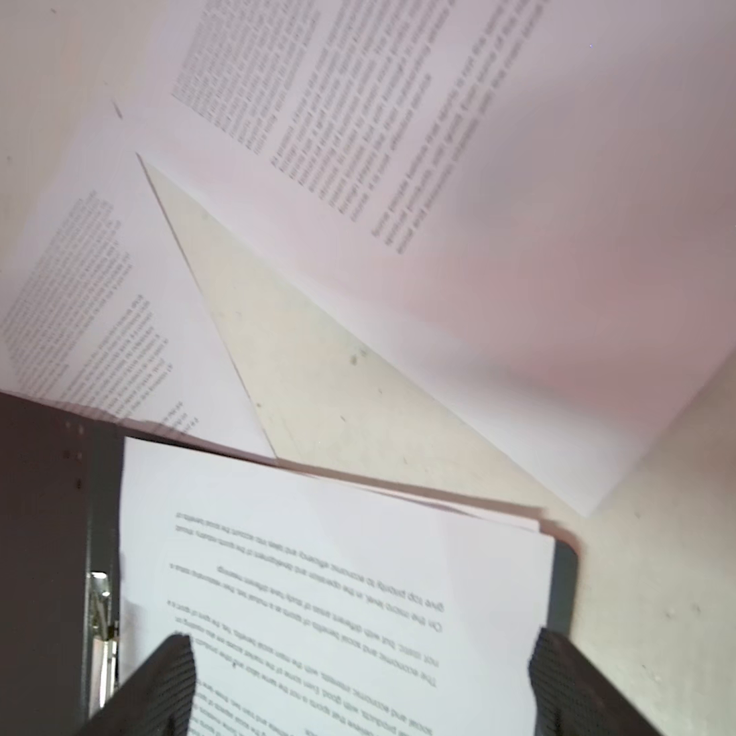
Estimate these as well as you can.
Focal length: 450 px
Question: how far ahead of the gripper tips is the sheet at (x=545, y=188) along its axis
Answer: 9.6 centimeters

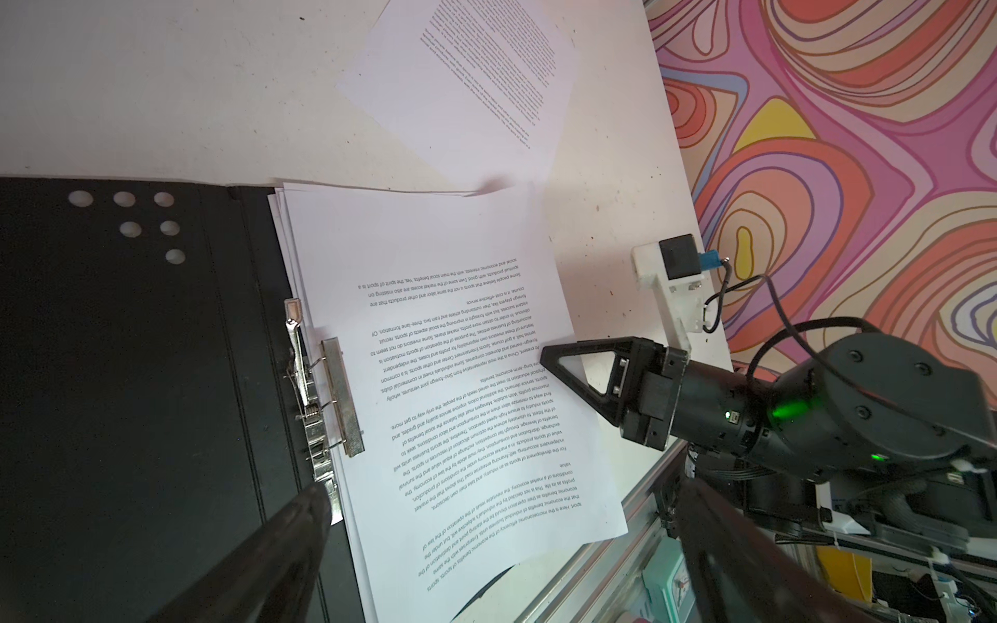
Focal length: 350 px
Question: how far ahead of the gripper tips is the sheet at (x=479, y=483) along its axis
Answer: 13.5 centimeters

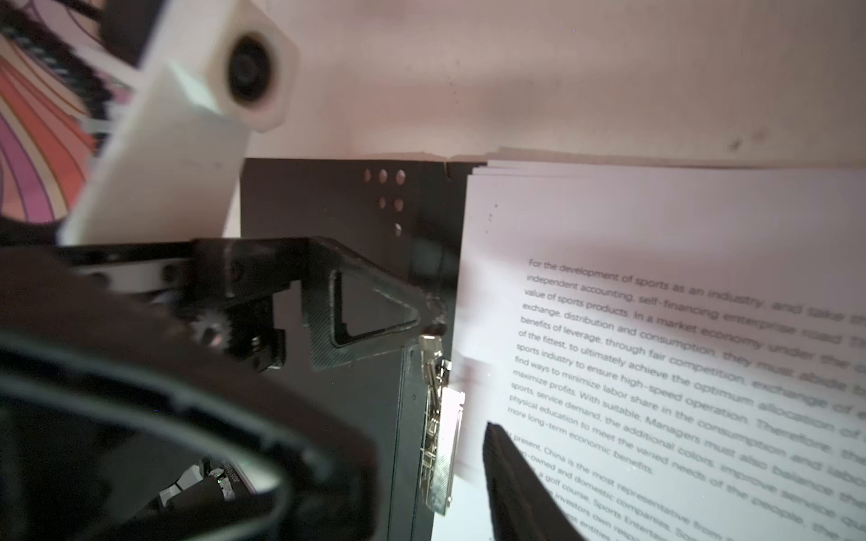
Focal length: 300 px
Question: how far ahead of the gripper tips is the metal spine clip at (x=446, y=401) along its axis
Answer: 6.9 centimeters

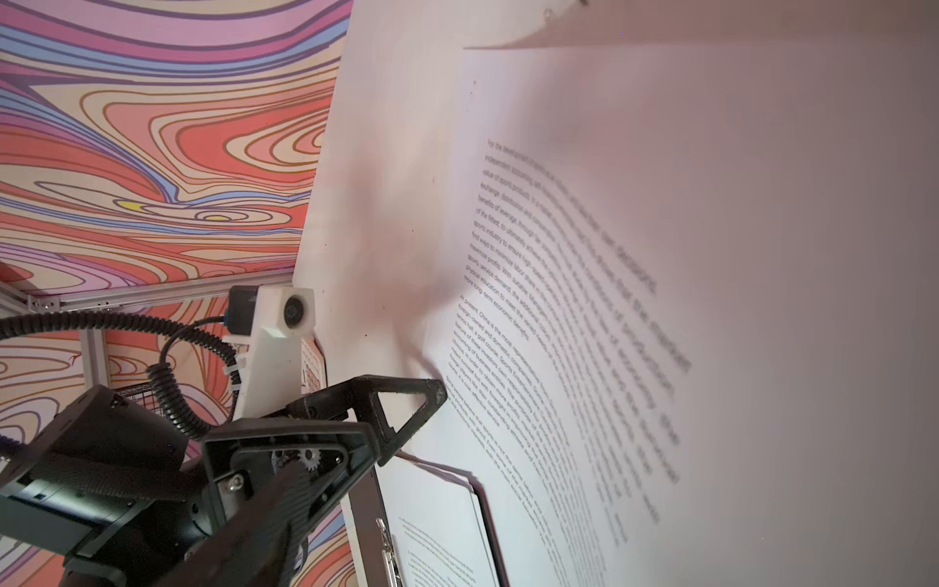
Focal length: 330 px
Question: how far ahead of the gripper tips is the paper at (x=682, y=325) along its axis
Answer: 2.6 centimeters

